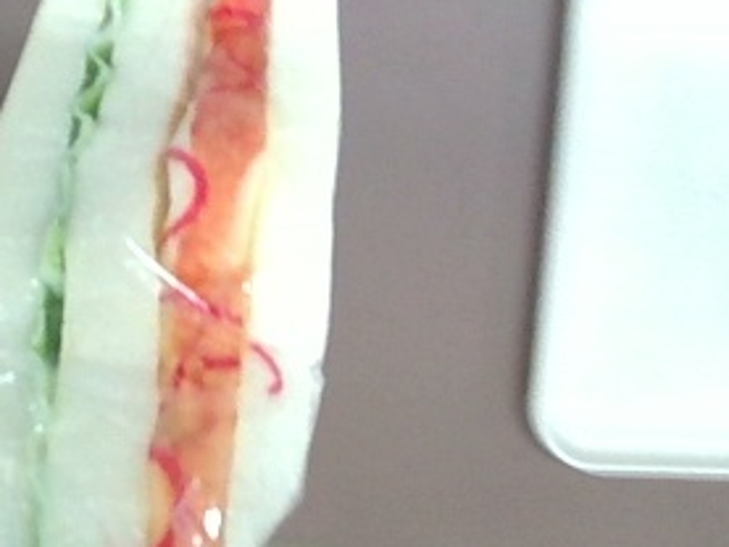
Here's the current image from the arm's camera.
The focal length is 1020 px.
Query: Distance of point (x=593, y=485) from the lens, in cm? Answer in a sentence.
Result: The camera sees point (x=593, y=485) at a depth of 52.2 cm.
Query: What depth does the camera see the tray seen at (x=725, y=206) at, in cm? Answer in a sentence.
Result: The distance between the lens and the tray seen at (x=725, y=206) is 48.8 cm.
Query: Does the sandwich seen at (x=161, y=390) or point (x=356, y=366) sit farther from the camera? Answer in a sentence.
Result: Of the sandwich seen at (x=161, y=390) and point (x=356, y=366), the more distant from the viewpoint is point (x=356, y=366).
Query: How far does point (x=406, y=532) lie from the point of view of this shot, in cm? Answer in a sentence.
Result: The z-distance from the camera to point (x=406, y=532) is 52.0 cm.
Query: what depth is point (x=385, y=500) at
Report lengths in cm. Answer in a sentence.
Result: Relative to the camera, point (x=385, y=500) sits at a depth of 51.5 cm.
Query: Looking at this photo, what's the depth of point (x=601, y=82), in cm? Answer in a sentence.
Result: Point (x=601, y=82) is at a depth of 46.8 cm.
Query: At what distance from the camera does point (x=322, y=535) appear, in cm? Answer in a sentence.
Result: The camera is separated from point (x=322, y=535) by 51.7 cm.
